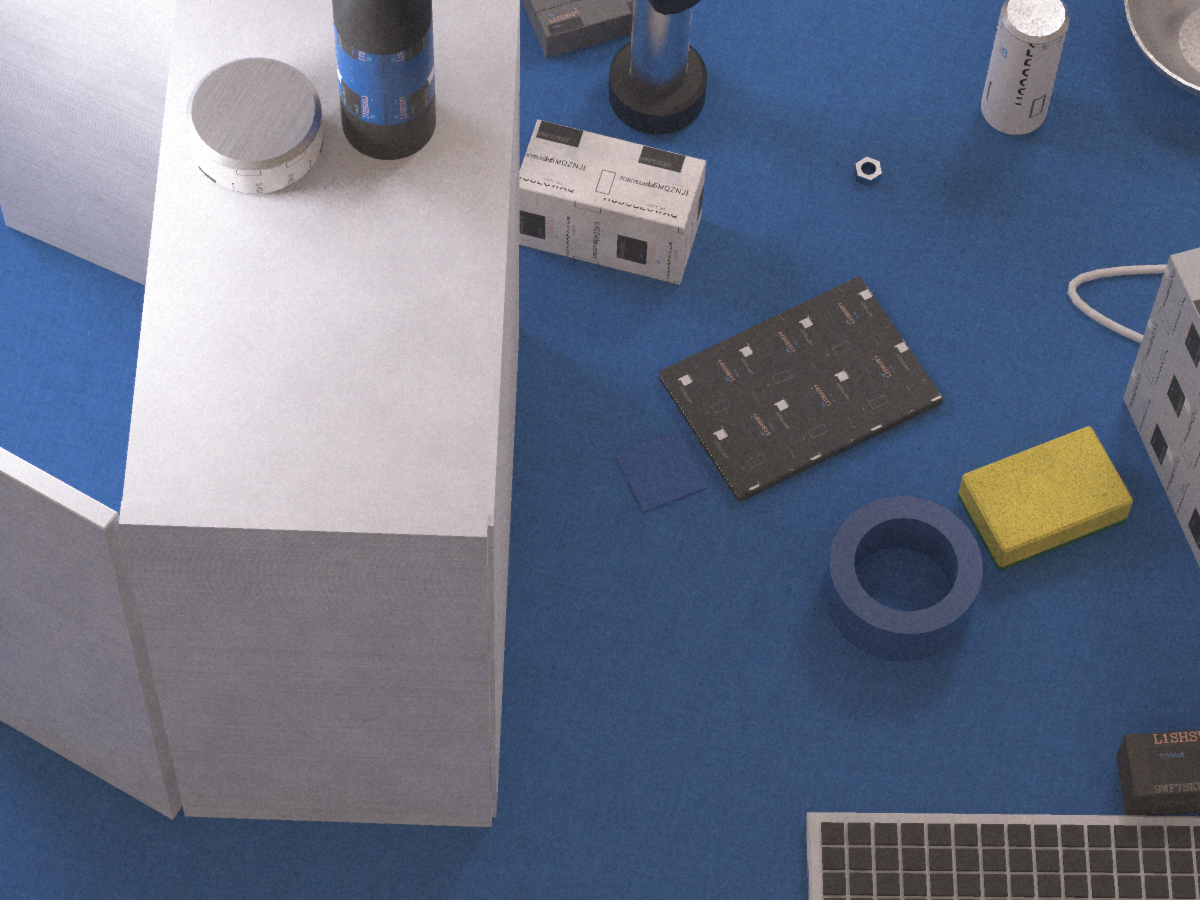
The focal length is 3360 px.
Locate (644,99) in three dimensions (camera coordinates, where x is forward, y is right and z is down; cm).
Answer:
(265.9, 3.5, -27.7)

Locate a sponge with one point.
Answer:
(1044,498)

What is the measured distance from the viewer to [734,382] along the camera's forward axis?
256.7 cm

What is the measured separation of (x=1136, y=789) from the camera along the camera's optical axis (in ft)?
7.815

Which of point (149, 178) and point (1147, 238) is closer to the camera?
point (149, 178)

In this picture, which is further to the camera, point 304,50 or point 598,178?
point 598,178

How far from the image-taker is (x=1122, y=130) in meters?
2.697

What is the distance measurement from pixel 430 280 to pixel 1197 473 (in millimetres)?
673

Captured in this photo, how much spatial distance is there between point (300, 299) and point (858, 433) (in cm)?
61.5

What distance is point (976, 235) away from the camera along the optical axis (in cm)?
264.7

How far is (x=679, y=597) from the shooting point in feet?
8.171

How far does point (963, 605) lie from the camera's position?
243.9 centimetres

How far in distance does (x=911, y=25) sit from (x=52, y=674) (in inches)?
36.43

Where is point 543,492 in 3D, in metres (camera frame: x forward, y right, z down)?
(2.530, -0.043, 0.032)

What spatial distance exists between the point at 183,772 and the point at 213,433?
0.385 metres

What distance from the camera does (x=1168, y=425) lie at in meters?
2.494

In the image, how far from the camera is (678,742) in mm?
2435
